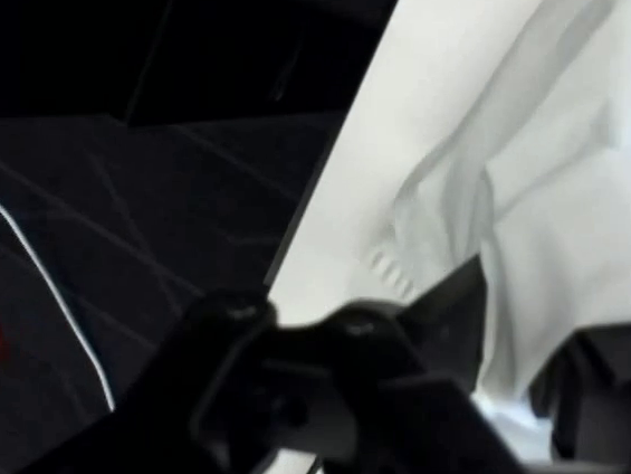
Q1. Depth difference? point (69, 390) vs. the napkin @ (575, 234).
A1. Point (69, 390) sits 1.20 metres further back.

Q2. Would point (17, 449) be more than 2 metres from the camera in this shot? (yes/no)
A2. No

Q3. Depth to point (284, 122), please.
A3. I'd say 1.15 metres.

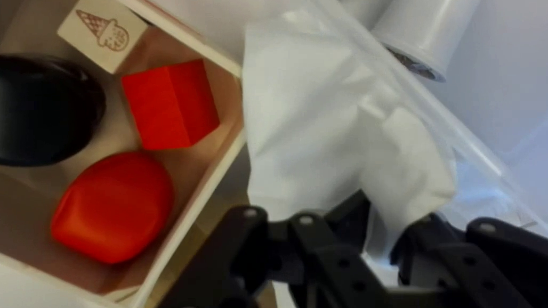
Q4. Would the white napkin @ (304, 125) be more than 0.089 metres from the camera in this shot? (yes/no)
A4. Yes

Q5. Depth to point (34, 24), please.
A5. I'd say 0.22 metres.

